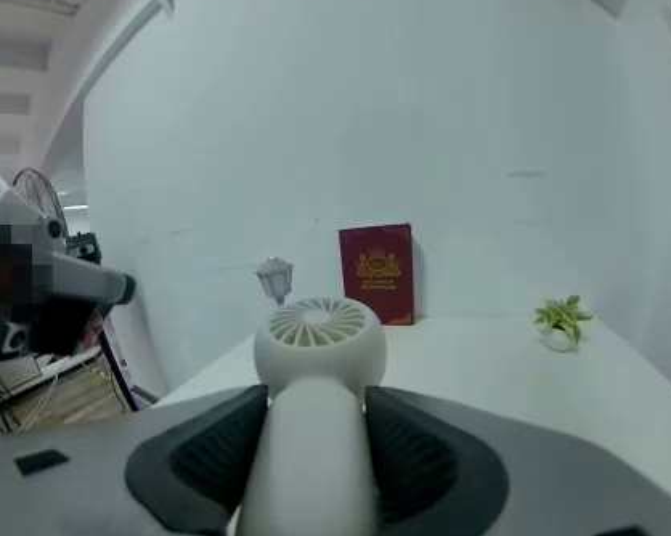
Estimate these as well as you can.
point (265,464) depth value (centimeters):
7
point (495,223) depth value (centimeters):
45
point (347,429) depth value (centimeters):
9
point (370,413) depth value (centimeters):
10
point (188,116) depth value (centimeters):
65
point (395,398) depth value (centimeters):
9
